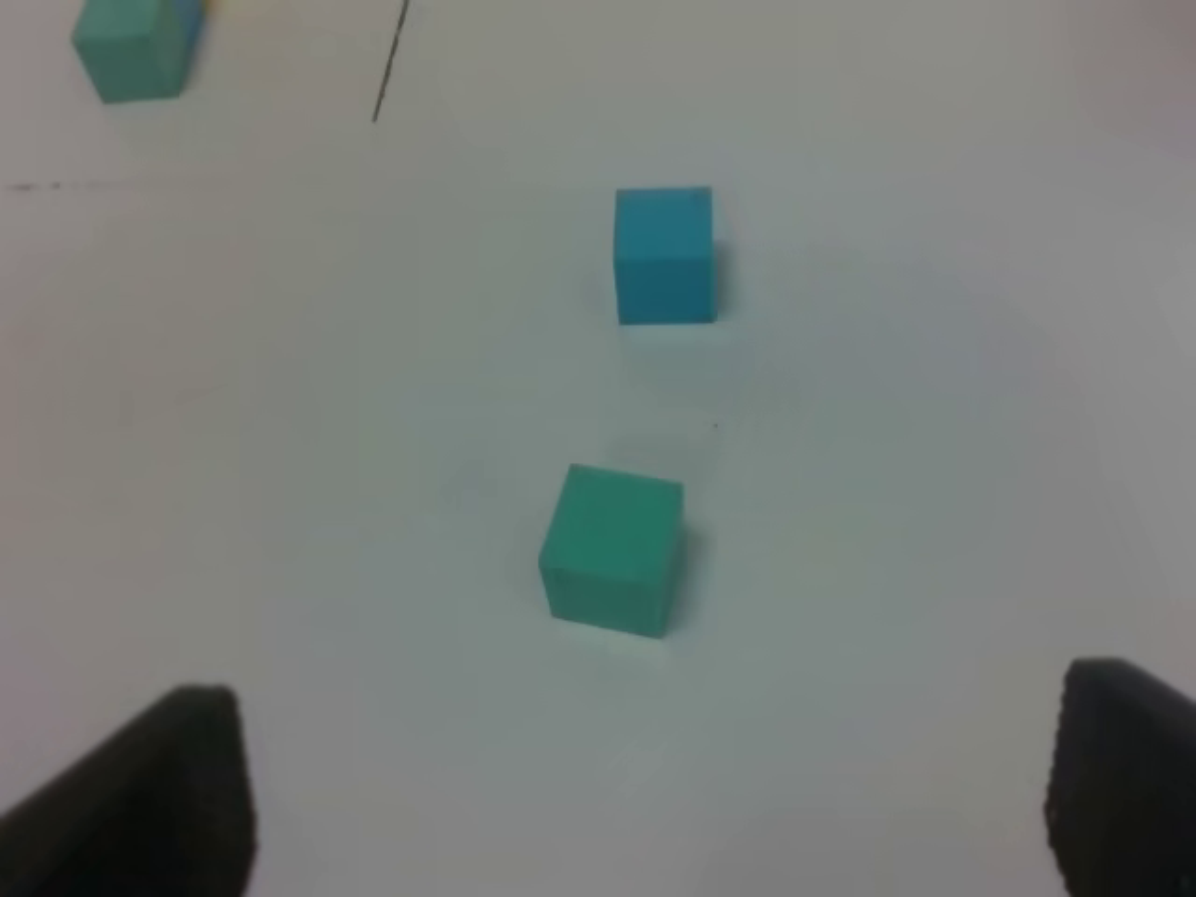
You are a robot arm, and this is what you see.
The teal-green cube at 612,552: how wide, in centimeters?
Answer: approximately 4.5 centimeters
What's the minimum gripper opening that fits around the blue block at 662,225, in centimeters?
Answer: approximately 3.9 centimeters
distance from the blue block at 662,225 to the teal-green cube at 612,552, in centimeters?
Answer: approximately 15.7 centimeters
farther from camera: the teal-green cube at 612,552 or the blue block at 662,225?
Answer: the blue block
